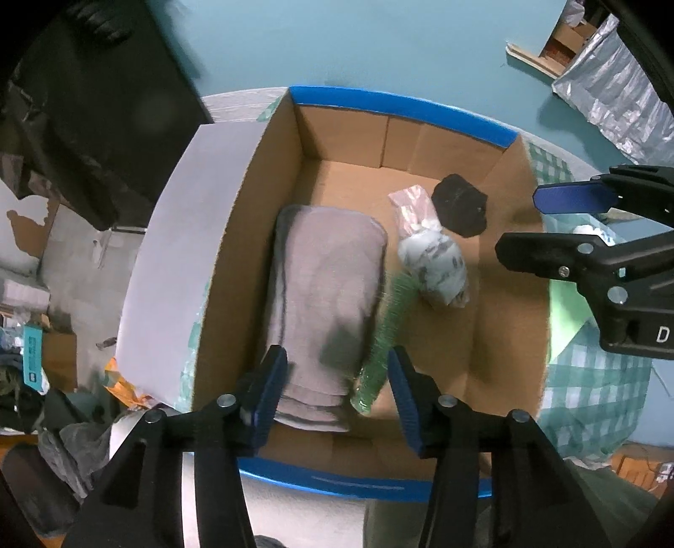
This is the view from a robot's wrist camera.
> Please work out how wide the grey folded towel seen at (x=324, y=294) is. [m] Just the number.
0.093
> Give me the range from the camera to the cardboard box seen at (x=511, y=329). [m] Just the number.
0.175
> Depth estimate for the grey folded towel seen at (x=324, y=294), please. [m] Just the number.
0.218
> What's the as-the-crow-flies distance from the grey folded towel seen at (x=324, y=294) to the cardboard box seen at (x=511, y=329) (m)? Just the number.
0.163
